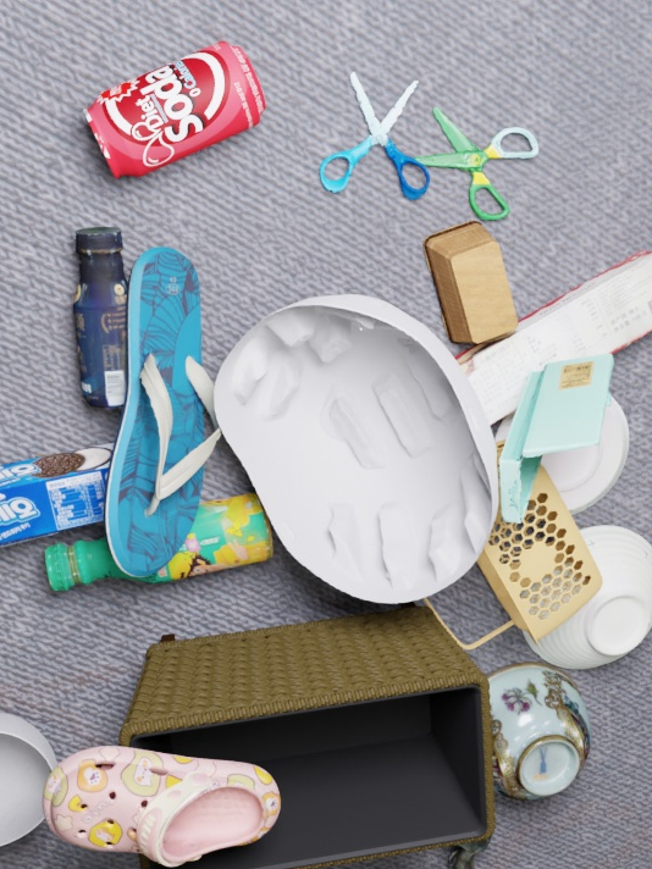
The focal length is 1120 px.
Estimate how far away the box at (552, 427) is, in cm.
102.6
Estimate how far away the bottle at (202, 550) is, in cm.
107.3
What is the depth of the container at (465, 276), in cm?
107.9
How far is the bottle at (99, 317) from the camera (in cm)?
100.0
